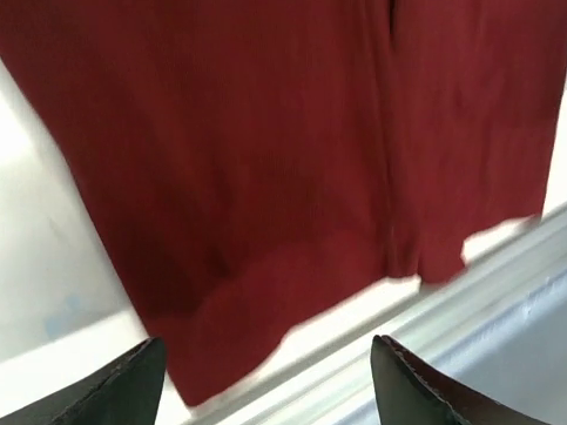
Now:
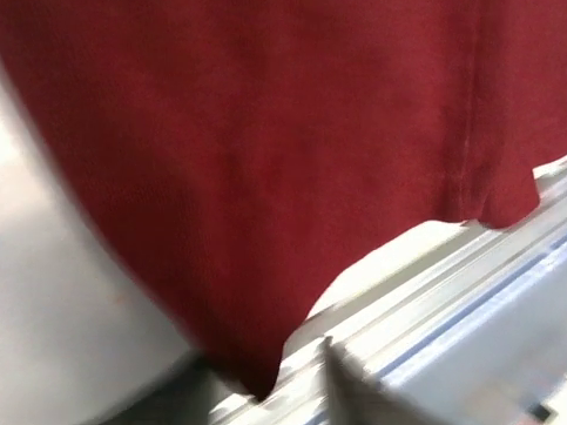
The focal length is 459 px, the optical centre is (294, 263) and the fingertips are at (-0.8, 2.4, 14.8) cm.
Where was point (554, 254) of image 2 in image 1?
[530, 303]
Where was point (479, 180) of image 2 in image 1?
[408, 250]
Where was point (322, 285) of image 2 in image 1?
[283, 336]
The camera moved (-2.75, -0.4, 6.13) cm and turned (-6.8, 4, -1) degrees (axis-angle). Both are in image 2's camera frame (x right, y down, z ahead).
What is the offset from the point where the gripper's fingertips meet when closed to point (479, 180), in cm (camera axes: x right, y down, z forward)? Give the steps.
In image 1: (408, 250)
Lens distortion: small
With the camera's turn undone = (408, 250) rotated by (6.8, -4, 1) degrees = (376, 197)
Disparity in x = 376 - 479 = -103 px
Pixels from centre = 376 - 294 = 82 px
Depth = (focal length × move right - pixels from centre × move ahead) / disparity = (459 × (-2.75) - 82 × 6.13) / (-103) = (-1262.25 - 502.66) / (-103) = -1764.91 / (-103) = 17.1 cm
Right of the camera = (x - centre x) × depth / focal length = (479 - 294) × 17.1 / 459 = 6.9 cm
Down from the camera = (y - centre y) × depth / focal length = (180 - 263) × 17.1 / 459 = -3.1 cm
Offset = (right, down, depth) - fingertips = (6.9, -3.1, 17.1) - (-0.8, 2.4, 14.8) = (7.7, -5.5, 2.3) cm
Between the fingers? no
